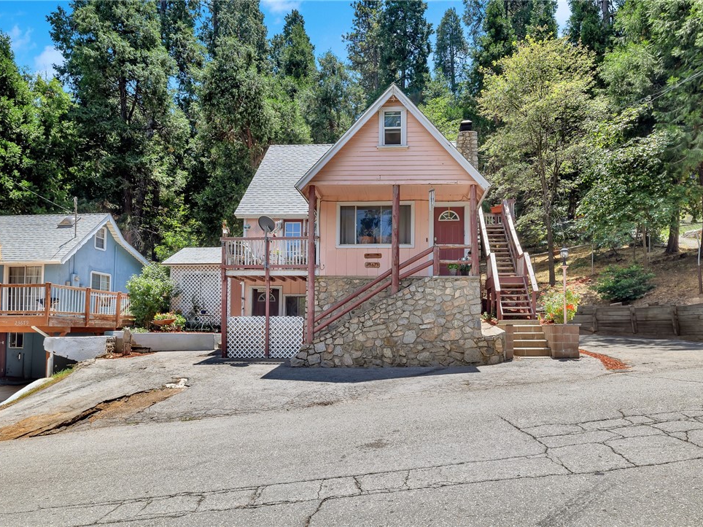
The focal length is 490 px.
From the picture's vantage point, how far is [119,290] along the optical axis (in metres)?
25.8

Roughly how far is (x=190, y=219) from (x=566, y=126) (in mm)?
26360

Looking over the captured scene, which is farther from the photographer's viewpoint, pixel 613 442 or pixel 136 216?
pixel 136 216

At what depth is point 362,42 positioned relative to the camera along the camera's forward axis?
188 ft

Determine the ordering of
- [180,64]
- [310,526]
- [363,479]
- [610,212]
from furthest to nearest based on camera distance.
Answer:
1. [180,64]
2. [610,212]
3. [363,479]
4. [310,526]

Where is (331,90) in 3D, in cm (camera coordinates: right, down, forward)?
(-165, -1436, 4046)

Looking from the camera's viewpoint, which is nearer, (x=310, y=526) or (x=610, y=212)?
(x=310, y=526)

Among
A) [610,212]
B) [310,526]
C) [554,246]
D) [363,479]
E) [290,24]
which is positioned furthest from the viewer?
[290,24]

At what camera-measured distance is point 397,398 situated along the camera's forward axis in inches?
357

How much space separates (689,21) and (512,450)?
2114 cm

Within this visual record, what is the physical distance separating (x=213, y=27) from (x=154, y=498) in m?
51.8

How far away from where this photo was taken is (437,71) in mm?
54715

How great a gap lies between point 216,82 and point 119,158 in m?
8.33

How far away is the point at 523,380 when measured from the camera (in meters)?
9.66

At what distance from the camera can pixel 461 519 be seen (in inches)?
167

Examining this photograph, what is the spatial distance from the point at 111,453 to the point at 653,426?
7.44m

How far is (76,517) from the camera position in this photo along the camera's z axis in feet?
16.4

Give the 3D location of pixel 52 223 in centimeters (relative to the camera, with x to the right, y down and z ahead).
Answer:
(-1396, -188, 2310)

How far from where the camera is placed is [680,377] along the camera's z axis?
28.4ft

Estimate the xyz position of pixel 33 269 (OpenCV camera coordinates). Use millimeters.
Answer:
(-13511, 249, 21040)

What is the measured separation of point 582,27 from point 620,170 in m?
18.7

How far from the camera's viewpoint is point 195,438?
298 inches

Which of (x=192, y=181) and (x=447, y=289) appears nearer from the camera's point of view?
(x=447, y=289)
